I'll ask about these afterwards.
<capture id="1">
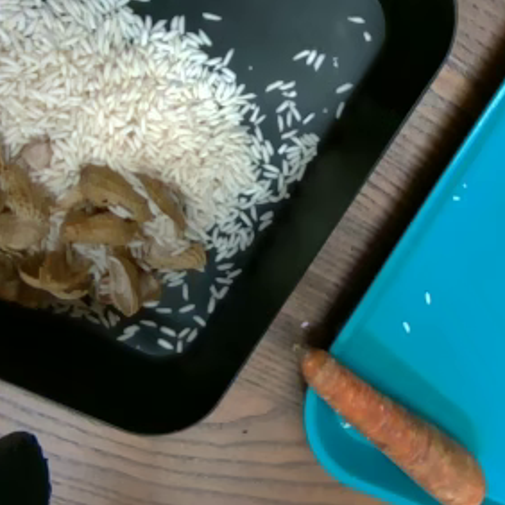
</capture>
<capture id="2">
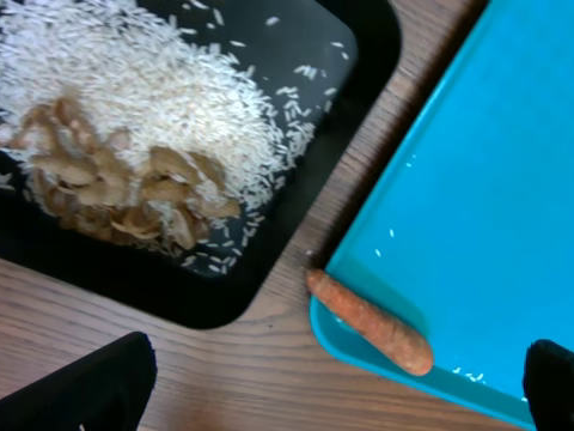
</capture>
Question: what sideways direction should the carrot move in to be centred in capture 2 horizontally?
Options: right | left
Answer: left

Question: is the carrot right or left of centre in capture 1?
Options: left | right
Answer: right

